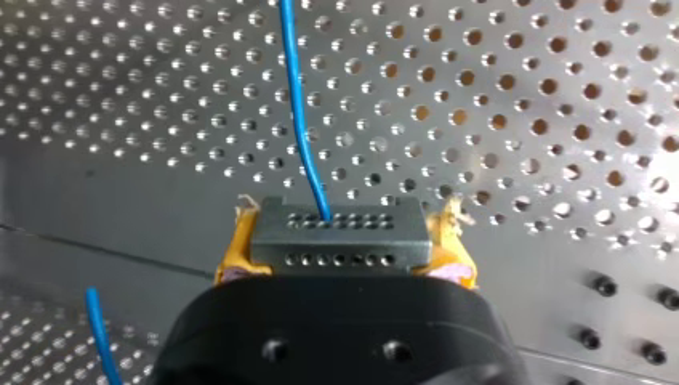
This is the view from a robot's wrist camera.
Prompt: Compute the depth of the grey connector block @ (337, 244) in camera coordinates.
Response: 114 mm from the camera.

Prompt: Which object, pixel (295, 350) or pixel (258, 18), has more distance to the camera?
Response: Pixel (258, 18) is deeper.

Prompt: how far is it the grey connector block @ (337, 244) to pixel (354, 244)
Response: About 4 mm apart.

Prompt: Tell me how far into the scene pixel (247, 337) sits, measured from the camera.
Response: 76 mm, roughly.

Prompt: How far does pixel (354, 244) lie from the point of view of this shot?
Response: I'd estimate 114 mm.

